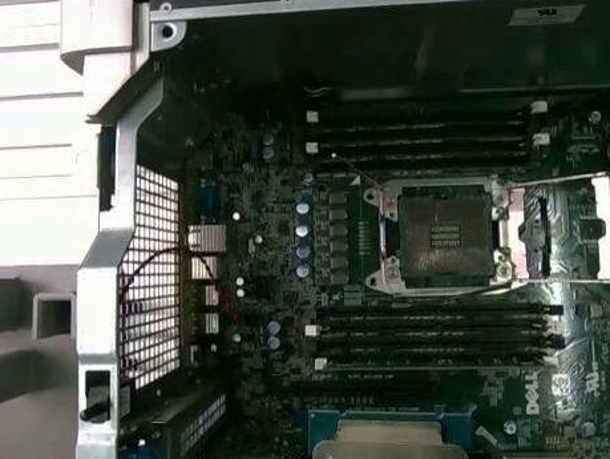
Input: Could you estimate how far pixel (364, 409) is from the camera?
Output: Approximately 33.6 centimetres.
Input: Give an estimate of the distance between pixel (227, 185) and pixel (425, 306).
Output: The distance is about 15.1 centimetres.
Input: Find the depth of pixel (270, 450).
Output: That's 33.6 centimetres.
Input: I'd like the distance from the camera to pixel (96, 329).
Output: Roughly 20.4 centimetres.
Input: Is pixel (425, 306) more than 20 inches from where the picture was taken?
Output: no
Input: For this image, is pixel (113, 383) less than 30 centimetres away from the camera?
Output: yes
